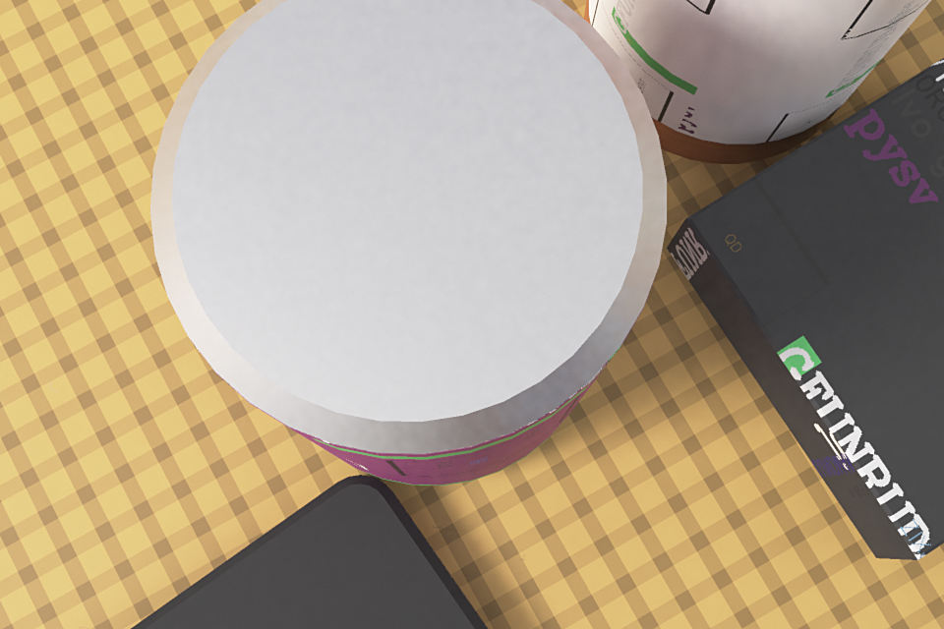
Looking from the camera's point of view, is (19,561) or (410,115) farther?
(19,561)

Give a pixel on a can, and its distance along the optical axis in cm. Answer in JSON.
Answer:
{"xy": [410, 223], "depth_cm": 17.4}

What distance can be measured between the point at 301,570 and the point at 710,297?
4.19 inches

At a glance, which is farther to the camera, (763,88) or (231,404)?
(231,404)

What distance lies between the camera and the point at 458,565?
0.273 m

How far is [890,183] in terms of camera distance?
0.260m

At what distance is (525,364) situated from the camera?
17.0 centimetres

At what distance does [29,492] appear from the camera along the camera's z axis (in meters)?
0.276

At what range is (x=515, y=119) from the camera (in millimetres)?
176

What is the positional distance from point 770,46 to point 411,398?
100 millimetres

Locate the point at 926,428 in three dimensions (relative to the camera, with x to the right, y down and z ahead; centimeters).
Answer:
(9.1, 2.3, 25.1)

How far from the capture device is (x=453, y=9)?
179 millimetres

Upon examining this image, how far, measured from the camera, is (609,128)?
0.577 ft

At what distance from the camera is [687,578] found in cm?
27.3

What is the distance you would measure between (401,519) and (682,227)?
0.282ft

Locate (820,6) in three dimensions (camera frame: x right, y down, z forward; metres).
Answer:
(0.057, -0.050, 0.204)

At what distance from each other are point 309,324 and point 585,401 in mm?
120

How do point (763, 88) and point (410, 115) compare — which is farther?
point (763, 88)
